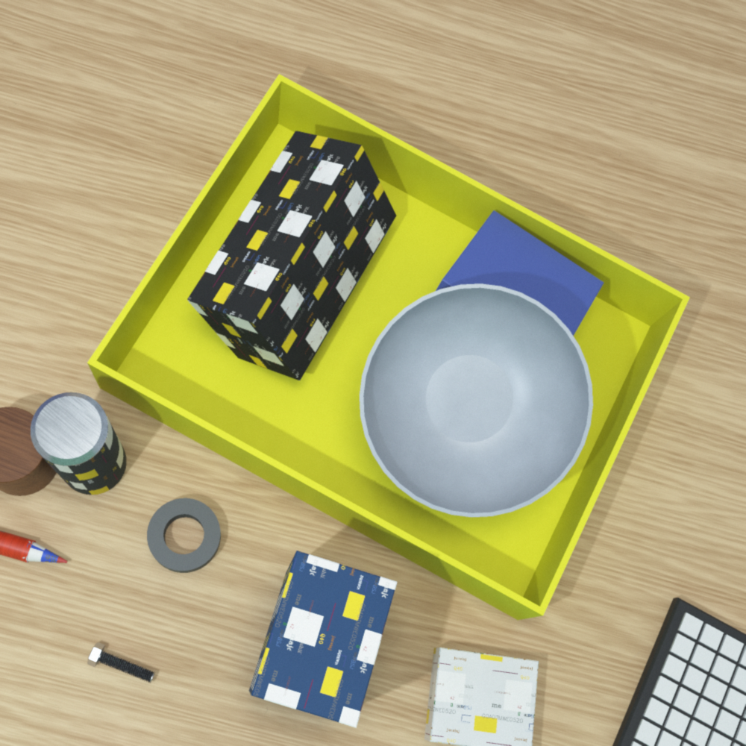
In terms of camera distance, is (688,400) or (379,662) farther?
(688,400)

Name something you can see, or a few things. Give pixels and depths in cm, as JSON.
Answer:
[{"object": "can", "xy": [79, 442], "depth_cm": 71.5}]

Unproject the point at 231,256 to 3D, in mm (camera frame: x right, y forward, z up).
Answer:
(-112, 812, 92)

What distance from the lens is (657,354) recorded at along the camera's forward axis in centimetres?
85.3

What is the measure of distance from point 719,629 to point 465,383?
0.982 ft

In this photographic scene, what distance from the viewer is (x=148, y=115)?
938mm

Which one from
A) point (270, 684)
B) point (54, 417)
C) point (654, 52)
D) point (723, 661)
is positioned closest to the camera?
point (270, 684)

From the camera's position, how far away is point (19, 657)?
0.80 meters

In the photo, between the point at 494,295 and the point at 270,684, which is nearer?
the point at 270,684

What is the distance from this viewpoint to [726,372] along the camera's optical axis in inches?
36.98

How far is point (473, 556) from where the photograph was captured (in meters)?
0.86

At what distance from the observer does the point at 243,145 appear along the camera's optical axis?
0.87m

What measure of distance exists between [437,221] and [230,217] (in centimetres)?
18.9

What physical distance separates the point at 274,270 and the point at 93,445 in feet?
0.63

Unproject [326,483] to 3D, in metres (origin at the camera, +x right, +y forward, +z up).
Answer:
(-0.039, 0.862, -0.093)

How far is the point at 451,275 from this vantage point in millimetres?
826

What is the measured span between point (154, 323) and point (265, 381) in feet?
0.35

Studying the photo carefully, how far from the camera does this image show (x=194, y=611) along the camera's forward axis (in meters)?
0.82
